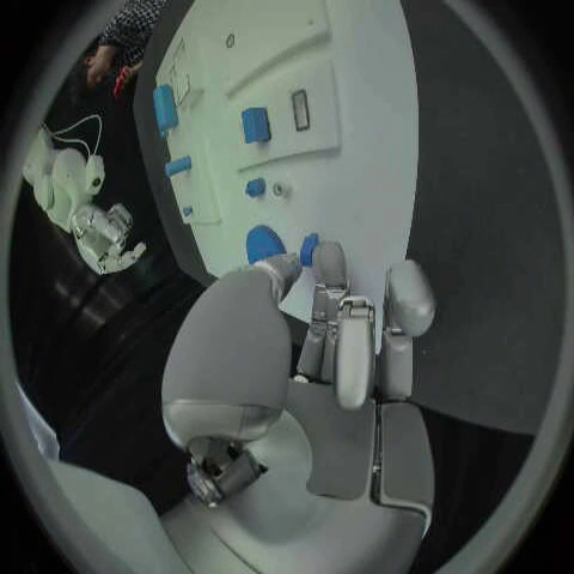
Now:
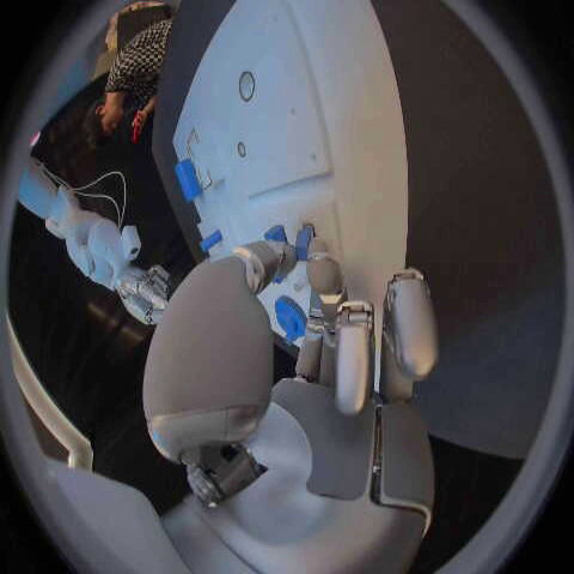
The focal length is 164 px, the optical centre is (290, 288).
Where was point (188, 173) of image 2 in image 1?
[165, 99]
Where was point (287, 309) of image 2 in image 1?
[260, 238]
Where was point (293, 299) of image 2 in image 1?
[268, 227]
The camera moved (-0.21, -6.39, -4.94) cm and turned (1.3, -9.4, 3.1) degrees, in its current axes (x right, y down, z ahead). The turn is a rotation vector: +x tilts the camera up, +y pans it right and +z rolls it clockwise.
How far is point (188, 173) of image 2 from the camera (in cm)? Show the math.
Match in image 1: (165, 99)
Lens distortion: too large to triangulate
Estimated depth ≈ 22.8 cm
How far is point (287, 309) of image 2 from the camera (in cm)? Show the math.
Match in image 1: (260, 238)
Lens distortion: too large to triangulate
Estimated depth ≈ 23.4 cm
